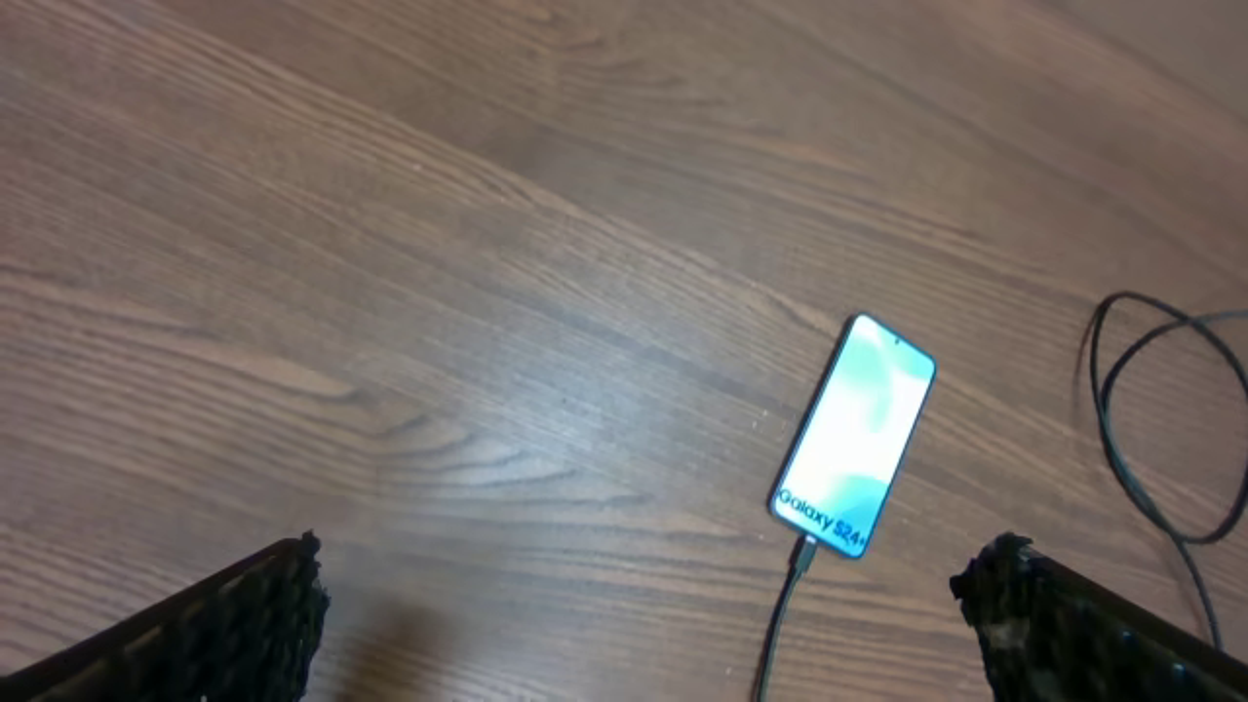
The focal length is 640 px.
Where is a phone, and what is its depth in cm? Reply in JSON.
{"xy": [855, 437], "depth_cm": 43.3}
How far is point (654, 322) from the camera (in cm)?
41.6
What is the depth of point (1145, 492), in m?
0.505
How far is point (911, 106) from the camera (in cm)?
50.6
